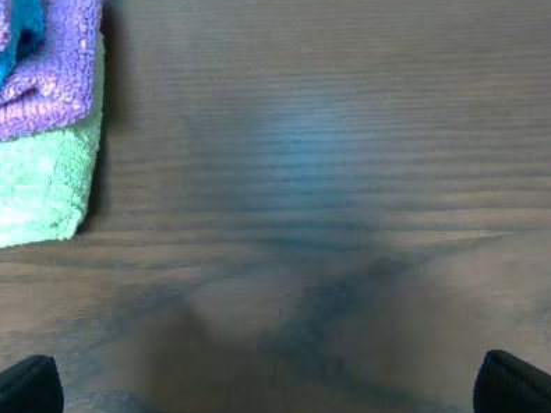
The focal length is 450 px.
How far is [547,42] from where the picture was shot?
9.94 inches

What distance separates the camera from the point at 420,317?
0.18 meters

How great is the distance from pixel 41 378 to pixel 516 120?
0.23 metres

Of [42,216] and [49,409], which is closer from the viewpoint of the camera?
[49,409]

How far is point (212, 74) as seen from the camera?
0.23 meters

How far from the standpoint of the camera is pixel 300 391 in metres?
0.17

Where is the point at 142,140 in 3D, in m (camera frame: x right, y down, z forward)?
(-0.063, -0.031, 0.213)

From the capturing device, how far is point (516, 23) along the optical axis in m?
0.26

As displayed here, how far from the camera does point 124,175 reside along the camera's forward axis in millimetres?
204

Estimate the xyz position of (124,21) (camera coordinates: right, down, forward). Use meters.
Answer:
(-0.083, -0.102, 0.247)

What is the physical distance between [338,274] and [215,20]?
0.16 meters

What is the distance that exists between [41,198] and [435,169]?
0.555 ft

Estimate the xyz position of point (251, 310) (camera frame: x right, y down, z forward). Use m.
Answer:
(-0.010, 0.041, 0.179)

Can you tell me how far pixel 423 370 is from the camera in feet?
0.56

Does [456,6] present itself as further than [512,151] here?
Yes

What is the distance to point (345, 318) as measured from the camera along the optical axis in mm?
179

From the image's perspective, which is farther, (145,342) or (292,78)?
(292,78)

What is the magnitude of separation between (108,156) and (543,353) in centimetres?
20.0

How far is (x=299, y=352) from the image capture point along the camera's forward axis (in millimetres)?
172

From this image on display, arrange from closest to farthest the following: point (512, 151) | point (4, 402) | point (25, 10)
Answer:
point (4, 402) → point (25, 10) → point (512, 151)

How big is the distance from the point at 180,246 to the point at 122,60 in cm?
11.1

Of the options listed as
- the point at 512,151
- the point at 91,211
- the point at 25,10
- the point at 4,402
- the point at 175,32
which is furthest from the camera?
the point at 175,32

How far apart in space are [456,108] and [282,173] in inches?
3.78
